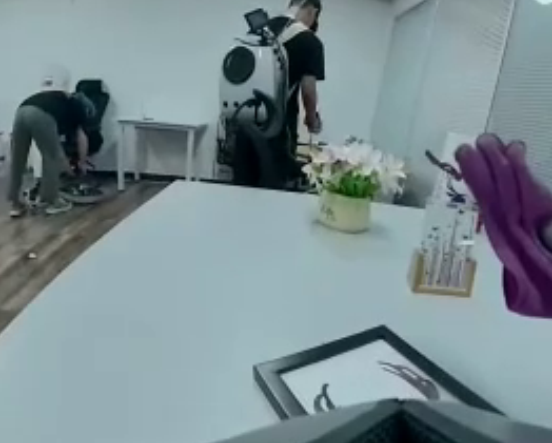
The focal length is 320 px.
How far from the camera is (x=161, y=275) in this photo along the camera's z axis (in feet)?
1.476

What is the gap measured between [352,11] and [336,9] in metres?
0.204

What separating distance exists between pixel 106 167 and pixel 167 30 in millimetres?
1777

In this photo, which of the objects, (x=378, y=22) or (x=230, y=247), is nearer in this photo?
(x=230, y=247)

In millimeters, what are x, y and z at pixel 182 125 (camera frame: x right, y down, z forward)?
(-1052, -1034, 3622)

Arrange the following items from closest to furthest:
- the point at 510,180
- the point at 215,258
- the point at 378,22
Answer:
the point at 510,180, the point at 215,258, the point at 378,22

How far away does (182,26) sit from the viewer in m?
3.647

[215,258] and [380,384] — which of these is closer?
[380,384]

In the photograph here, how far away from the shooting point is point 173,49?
12.189 feet

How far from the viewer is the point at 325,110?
145.94 inches

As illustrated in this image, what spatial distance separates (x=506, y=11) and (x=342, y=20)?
2422mm

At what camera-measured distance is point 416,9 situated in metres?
2.756

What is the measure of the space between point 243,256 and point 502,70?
6.138 ft

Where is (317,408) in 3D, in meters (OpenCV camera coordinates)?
(0.024, 0.147, 0.231)

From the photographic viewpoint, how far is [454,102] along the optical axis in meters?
1.942

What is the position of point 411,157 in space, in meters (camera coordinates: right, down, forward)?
(1.124, -0.572, 2.524)

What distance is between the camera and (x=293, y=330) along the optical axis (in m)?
0.347

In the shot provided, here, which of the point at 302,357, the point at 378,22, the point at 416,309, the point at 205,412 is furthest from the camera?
the point at 378,22

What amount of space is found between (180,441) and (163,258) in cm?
32.2

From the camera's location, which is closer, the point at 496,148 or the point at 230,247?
the point at 496,148

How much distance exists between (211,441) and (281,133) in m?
1.037

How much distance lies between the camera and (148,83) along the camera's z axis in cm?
382.8

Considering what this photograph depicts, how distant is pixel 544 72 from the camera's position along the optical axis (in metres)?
1.122
